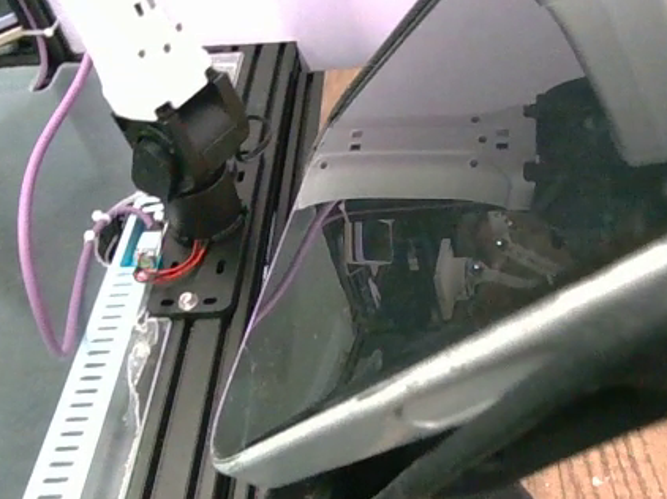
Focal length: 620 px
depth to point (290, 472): 75 millimeters
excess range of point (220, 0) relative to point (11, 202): 104 millimeters
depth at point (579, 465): 382 millimeters
